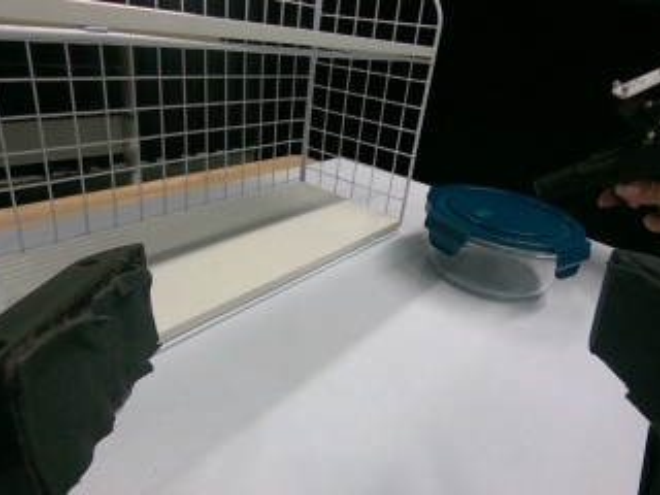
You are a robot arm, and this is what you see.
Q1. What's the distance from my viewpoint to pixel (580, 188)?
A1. ~45.6 centimetres

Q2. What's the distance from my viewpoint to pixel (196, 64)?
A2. ~53.2 centimetres

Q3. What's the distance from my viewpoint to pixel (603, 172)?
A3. ~43.4 centimetres

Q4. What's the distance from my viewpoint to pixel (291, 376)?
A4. ~29.1 centimetres

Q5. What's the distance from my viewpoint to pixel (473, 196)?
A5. ~46.1 centimetres

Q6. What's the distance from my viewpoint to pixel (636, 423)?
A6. ~29.0 centimetres

